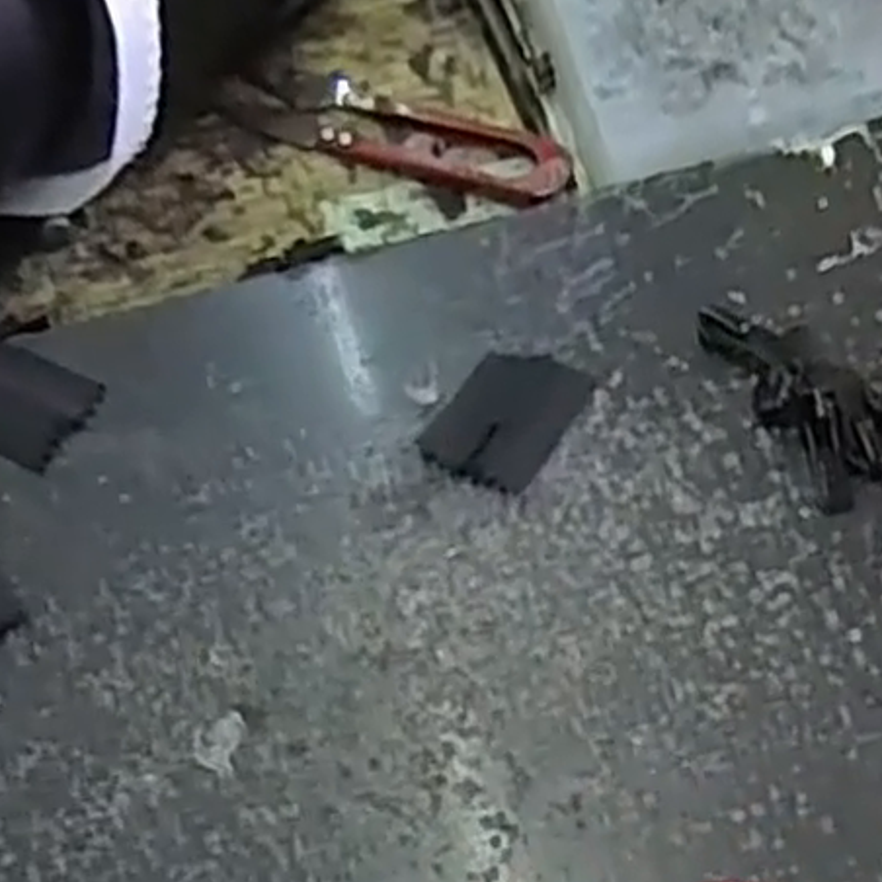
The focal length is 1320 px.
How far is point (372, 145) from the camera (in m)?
0.389
